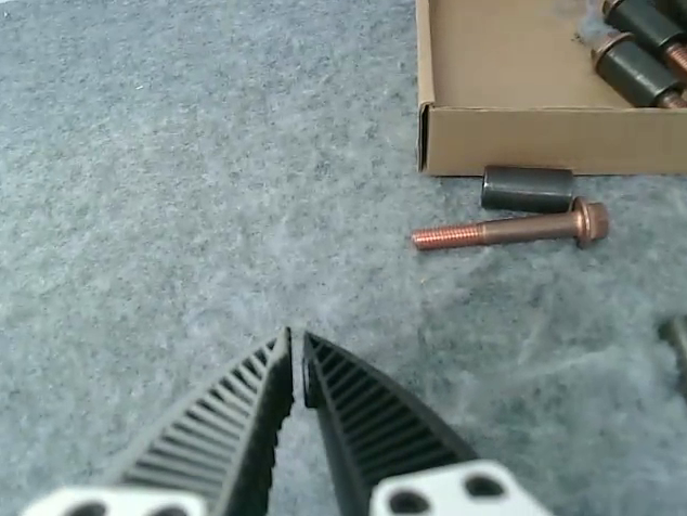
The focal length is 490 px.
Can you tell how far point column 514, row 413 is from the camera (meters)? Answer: 0.172 m
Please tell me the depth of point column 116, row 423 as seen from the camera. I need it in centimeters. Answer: 19.0 cm
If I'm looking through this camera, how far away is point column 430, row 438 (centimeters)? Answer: 8.9 cm
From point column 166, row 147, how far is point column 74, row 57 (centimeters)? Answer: 9.8 cm
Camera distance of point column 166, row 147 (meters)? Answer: 0.252 m
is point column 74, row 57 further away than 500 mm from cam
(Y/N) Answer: N
